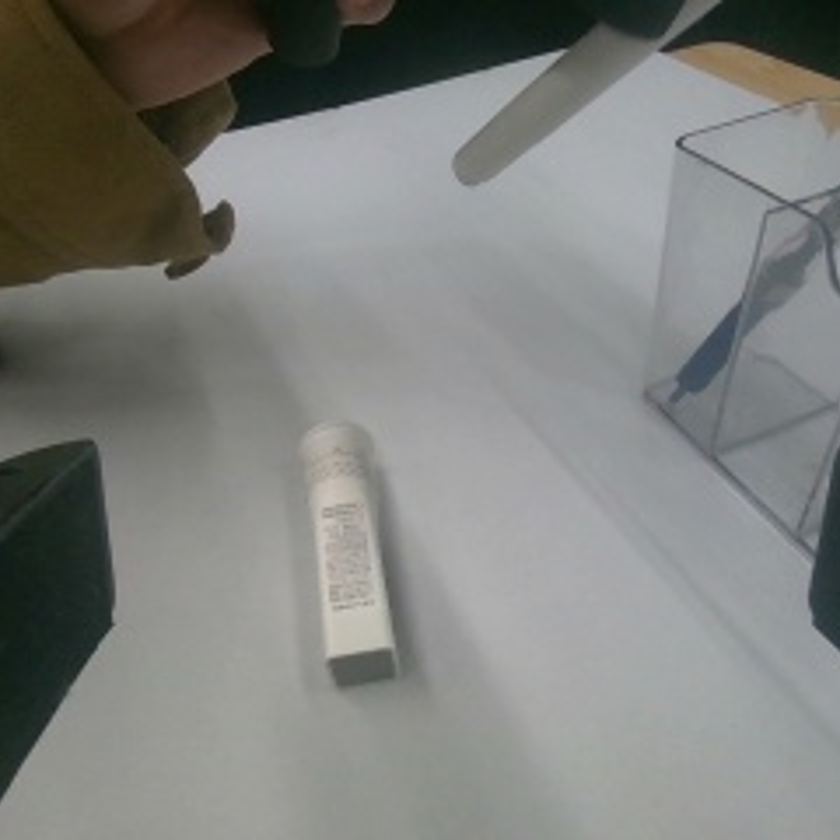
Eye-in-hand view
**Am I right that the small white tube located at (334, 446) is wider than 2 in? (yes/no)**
no

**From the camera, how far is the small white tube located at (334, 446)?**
Roughly 10.2 in from the viewpoint.

